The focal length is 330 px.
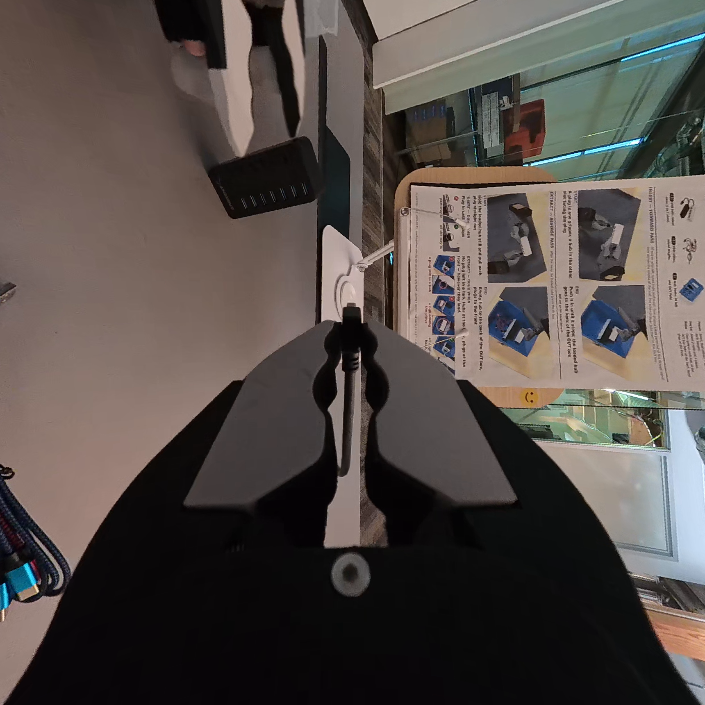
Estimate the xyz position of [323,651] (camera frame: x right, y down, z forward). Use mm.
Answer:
(-4, 38, 44)

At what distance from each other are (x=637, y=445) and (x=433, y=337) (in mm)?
4149

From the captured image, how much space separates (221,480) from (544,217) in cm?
52.6

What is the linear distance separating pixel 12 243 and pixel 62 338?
0.06 meters

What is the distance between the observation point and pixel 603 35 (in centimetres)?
245.2

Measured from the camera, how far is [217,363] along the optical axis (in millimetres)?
331

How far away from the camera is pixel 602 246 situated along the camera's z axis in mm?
437

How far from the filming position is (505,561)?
0.05 metres

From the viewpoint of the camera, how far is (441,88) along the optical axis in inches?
116.94

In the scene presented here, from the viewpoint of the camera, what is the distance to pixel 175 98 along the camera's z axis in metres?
0.29

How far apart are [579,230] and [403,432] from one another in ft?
1.66

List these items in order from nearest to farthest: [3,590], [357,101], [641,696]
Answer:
[641,696], [3,590], [357,101]

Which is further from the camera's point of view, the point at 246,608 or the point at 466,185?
the point at 466,185

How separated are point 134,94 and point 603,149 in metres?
6.05

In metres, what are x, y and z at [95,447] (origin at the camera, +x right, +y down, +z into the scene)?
(-0.178, 0.066, 0.233)

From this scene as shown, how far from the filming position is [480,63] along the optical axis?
9.108 feet

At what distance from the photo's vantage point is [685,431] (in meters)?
3.03

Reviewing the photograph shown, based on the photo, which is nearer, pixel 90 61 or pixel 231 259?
pixel 90 61

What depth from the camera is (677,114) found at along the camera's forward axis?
11.528 ft

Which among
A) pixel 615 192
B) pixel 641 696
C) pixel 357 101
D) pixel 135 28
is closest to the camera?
pixel 641 696

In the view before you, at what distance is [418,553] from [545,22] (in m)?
3.63

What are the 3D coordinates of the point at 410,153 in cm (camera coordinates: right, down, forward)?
(62.5, -212.6, 344.9)
